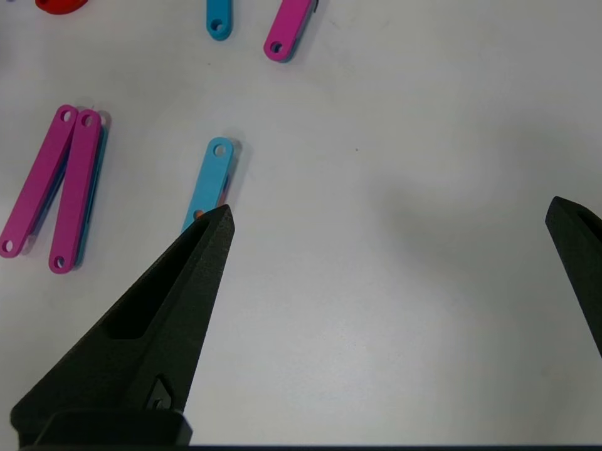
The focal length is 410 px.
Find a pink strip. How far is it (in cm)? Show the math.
Location: (78, 174)
Opposite edges: (60, 273), (91, 110)
Apparent size = √((91 - 60)² + (273 - 110)²) = 166 px
Real size ≈ 12.8 cm
Distance = focal length · real size / apparent size = 410 · 12.8 / 166 = 31.6 cm
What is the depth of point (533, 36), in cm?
28.2
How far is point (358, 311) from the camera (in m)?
0.280
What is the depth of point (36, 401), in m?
0.064
